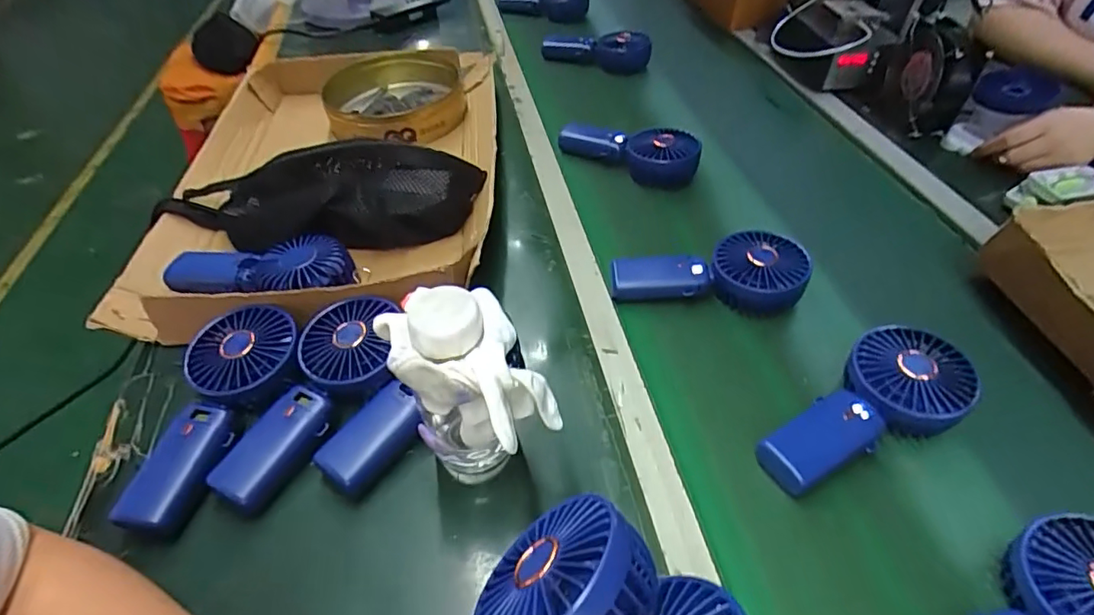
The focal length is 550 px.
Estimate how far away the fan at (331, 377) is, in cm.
42.9
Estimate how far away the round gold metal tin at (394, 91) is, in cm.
76.9
